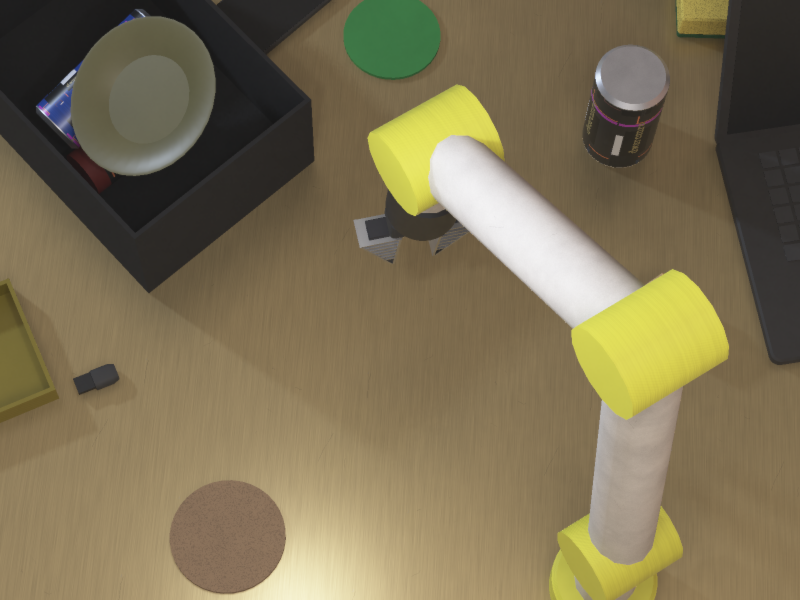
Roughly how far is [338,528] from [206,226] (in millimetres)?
296

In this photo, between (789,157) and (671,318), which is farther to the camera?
(789,157)

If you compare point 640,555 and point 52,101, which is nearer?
point 640,555

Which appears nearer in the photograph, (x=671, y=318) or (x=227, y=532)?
(x=671, y=318)

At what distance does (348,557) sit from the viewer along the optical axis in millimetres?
1700

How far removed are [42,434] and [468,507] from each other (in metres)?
0.379

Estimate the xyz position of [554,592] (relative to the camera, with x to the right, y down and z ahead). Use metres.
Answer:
(0.130, 0.245, 1.659)

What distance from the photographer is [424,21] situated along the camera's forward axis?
74.72 inches

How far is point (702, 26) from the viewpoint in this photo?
6.167 feet

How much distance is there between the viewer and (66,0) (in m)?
1.901

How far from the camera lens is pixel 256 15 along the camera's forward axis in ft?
6.209

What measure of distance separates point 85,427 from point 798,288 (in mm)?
650

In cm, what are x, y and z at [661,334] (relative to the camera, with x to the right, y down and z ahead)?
(16.1, 2.1, 122.1)

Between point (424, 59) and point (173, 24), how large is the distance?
0.871ft

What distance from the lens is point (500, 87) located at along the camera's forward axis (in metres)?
1.877

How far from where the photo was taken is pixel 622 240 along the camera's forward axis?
1818 millimetres

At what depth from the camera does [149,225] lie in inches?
66.30
